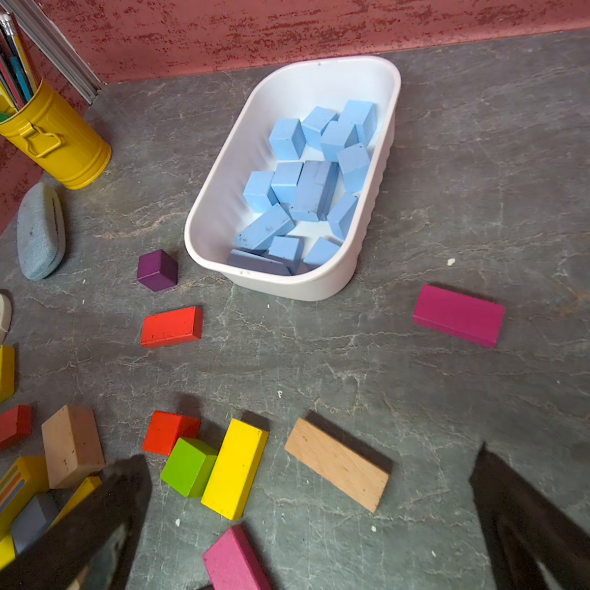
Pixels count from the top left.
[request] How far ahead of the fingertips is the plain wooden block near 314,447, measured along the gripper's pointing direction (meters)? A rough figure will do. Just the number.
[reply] 0.11
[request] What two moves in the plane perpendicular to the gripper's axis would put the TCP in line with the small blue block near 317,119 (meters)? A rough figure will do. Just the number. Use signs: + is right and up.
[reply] 0.01, 0.08
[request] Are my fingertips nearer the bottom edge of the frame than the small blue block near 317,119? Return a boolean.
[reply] true
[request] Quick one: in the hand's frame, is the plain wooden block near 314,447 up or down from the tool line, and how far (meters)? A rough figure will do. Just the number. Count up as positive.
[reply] -0.12
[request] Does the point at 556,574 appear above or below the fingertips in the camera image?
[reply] below
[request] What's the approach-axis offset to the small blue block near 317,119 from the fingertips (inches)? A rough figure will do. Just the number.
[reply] 14
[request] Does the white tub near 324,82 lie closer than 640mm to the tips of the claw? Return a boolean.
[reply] true
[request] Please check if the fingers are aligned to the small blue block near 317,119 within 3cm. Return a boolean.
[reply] false
